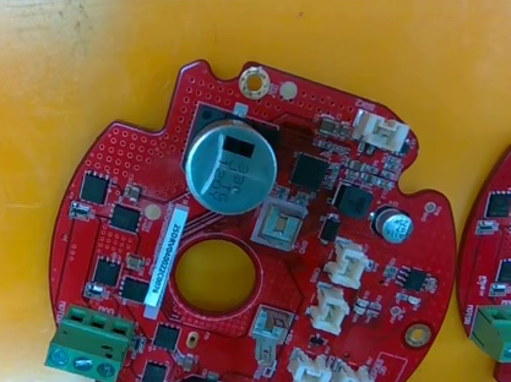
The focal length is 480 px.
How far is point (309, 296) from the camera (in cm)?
10.9
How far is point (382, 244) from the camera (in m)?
0.10
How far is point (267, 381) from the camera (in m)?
0.12
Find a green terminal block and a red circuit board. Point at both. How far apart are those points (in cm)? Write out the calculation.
Green terminal block: pixel (87, 343), depth ≈ 10.2 cm
Red circuit board: pixel (228, 348), depth ≈ 11.5 cm
Offset in the image plane ≈ 3.1 cm
Depth offset = 11.5 - 10.2 = 1.3 cm
Total distance = sqrt(offset in the image plane^2 + depth offset^2) = sqrt(3.1^2 + 1.3^2) = 3.4 cm
